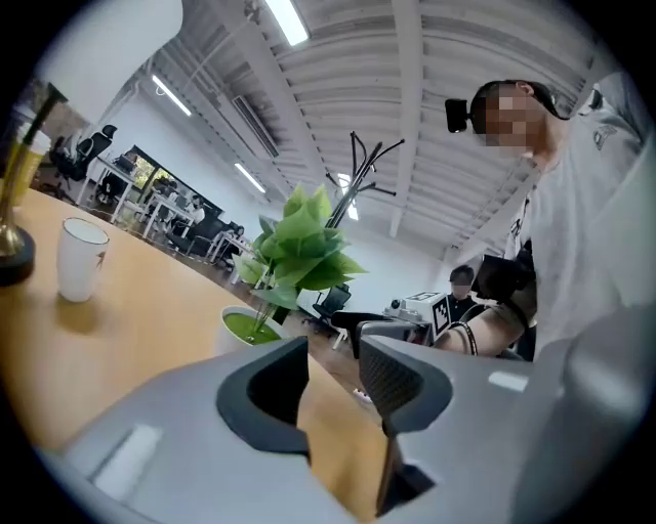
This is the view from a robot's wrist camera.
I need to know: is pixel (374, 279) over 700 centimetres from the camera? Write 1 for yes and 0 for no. 0
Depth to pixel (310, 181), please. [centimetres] Estimated at 389.9 centimetres.
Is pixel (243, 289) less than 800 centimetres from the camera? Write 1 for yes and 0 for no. 1
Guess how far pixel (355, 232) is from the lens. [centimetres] Roughly 411.9 centimetres.
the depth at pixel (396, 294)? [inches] I'd say 136.7 inches.
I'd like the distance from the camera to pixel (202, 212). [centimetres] Pixel (202, 212) sits about 253.9 centimetres away.
